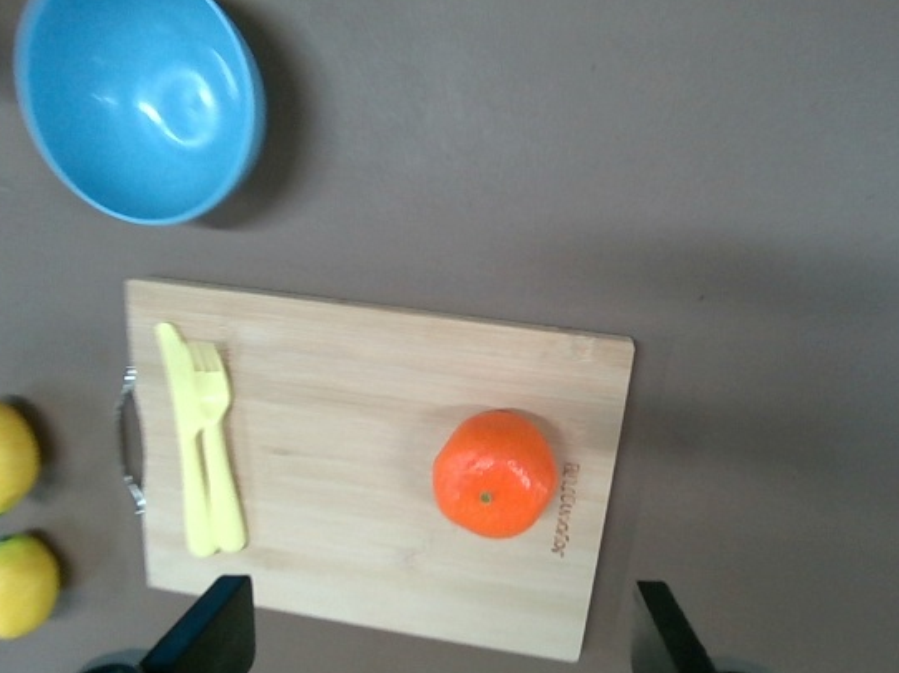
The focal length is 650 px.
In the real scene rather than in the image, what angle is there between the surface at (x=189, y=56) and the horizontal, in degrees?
about 18 degrees

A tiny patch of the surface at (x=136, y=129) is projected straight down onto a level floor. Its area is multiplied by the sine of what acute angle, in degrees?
about 64 degrees

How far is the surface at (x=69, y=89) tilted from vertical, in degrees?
about 39 degrees

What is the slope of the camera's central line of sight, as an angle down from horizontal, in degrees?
about 73 degrees

